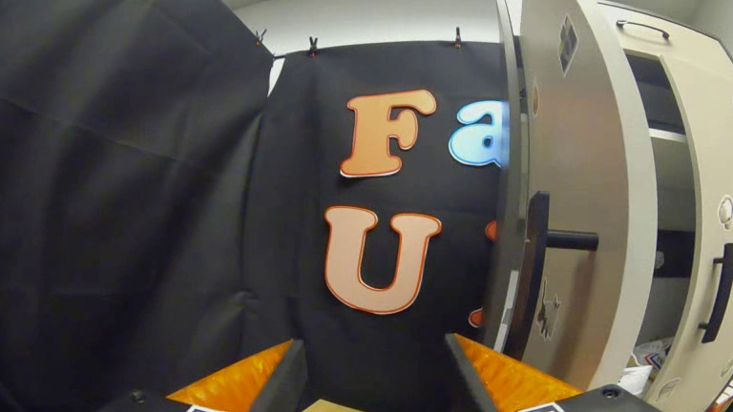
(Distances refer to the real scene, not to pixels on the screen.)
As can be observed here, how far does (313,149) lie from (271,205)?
10.06 inches

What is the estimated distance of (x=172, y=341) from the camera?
585mm

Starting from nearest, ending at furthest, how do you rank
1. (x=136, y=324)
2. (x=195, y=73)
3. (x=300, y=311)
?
1. (x=136, y=324)
2. (x=195, y=73)
3. (x=300, y=311)

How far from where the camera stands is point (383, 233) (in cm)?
84.2

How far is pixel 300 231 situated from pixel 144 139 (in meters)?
0.556

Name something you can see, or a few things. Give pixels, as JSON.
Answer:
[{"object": "shoe cabinet", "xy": [680, 170]}]

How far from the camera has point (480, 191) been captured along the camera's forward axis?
78.2cm

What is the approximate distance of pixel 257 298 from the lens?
0.833m

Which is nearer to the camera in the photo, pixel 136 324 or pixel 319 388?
pixel 136 324

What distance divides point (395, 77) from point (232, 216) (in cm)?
73.1

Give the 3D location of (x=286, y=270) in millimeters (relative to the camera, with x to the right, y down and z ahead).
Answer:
(-246, 225, 900)

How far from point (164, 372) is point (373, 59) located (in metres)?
1.307

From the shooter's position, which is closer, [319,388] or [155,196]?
[155,196]

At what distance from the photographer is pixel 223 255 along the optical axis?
2.518ft

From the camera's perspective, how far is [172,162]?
2.034 ft

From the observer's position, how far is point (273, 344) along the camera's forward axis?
2.746ft

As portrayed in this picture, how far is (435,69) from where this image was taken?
36.27 inches

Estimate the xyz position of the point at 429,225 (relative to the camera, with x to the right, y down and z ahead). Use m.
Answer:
(0.167, 0.060, 0.801)
